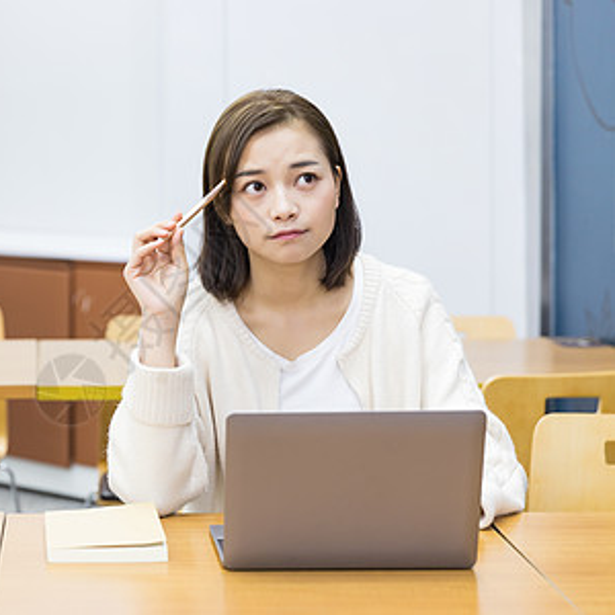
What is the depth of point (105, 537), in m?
2.889
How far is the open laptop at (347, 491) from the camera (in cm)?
271.8
